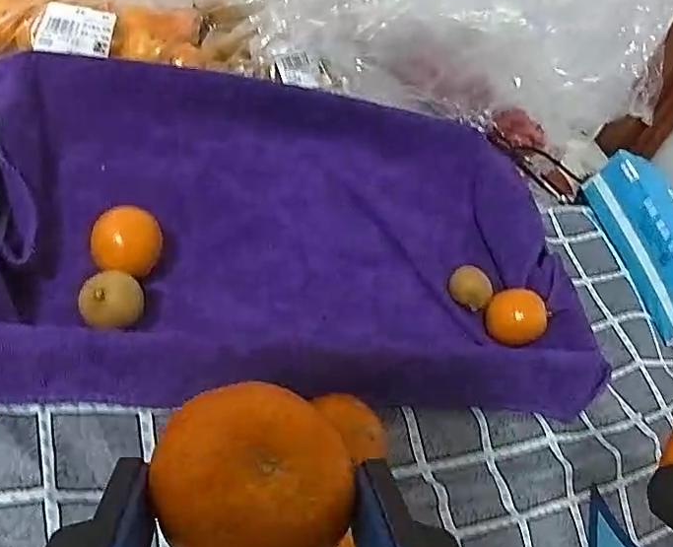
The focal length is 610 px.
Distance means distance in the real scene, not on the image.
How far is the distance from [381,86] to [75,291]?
26.9 centimetres

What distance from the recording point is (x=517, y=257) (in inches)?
14.95

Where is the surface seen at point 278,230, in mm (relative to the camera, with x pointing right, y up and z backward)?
(-32, 24, -336)

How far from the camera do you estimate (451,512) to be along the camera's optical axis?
0.262 meters

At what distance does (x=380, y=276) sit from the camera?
1.130ft

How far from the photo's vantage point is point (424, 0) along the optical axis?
388 mm

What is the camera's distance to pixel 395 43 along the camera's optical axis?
0.403 metres

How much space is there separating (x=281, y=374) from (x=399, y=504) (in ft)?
0.496

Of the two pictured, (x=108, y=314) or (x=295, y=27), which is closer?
(x=108, y=314)

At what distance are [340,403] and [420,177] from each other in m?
0.229

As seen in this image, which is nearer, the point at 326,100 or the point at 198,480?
the point at 198,480

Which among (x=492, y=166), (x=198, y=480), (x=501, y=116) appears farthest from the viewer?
(x=501, y=116)

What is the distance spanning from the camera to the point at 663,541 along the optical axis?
29.9cm

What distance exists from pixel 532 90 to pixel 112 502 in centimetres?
54.4

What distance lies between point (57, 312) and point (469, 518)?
0.211 m

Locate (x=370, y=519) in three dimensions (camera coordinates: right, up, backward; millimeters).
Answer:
(7, -42, -99)

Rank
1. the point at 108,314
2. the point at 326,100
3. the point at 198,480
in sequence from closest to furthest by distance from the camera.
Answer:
the point at 198,480, the point at 108,314, the point at 326,100

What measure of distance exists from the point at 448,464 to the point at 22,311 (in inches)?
8.30

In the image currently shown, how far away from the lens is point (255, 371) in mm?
241

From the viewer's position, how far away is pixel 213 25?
0.417 metres

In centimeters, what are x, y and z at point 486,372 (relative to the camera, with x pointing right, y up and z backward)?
(7.5, -4.8, -29.3)

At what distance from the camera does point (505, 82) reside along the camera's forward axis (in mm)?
426

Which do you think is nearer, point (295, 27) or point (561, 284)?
point (561, 284)
